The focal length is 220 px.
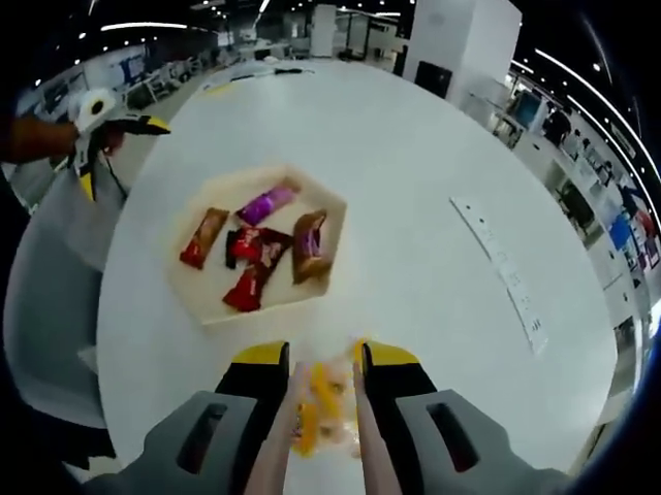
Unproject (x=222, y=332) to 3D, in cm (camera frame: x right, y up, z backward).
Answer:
(-10.4, -8.3, -18.8)

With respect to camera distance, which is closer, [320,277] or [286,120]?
[320,277]

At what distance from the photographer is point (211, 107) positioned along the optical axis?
1.723 ft

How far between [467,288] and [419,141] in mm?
372

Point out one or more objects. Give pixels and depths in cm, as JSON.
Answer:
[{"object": "pale hexagonal tray", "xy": [219, 306], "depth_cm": 19.5}, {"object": "yellow-orange packet", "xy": [326, 410], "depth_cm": 14.5}]

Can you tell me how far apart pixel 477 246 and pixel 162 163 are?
61.1cm

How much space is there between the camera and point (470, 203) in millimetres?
329

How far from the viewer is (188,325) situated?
186 mm

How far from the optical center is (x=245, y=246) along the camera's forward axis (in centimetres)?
21.6

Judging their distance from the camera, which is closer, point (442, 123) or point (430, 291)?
point (430, 291)

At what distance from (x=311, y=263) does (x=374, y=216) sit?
126 mm

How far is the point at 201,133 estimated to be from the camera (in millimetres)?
414

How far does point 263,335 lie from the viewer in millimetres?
191

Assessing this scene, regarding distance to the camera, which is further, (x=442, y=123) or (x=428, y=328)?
(x=442, y=123)

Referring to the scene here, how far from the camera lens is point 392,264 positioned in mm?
247

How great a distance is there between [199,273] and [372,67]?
171.5 cm

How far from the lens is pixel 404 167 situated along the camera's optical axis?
36.6 cm

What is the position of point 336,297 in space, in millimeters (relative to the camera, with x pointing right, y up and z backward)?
(9, -50, -220)
